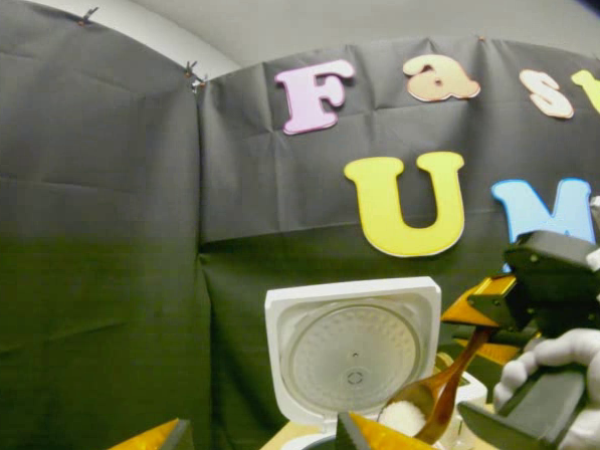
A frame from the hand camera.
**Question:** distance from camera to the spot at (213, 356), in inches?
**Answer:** Somewhere near 38 inches.

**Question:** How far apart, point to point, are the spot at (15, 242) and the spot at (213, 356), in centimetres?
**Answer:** I get 76 centimetres.

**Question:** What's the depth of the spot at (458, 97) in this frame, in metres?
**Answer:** About 0.93 metres from the camera.

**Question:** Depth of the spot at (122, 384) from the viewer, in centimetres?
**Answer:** The depth is 65 centimetres.

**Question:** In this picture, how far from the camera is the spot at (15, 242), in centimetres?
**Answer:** Depth: 51 centimetres.

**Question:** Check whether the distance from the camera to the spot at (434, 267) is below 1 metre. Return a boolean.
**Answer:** True

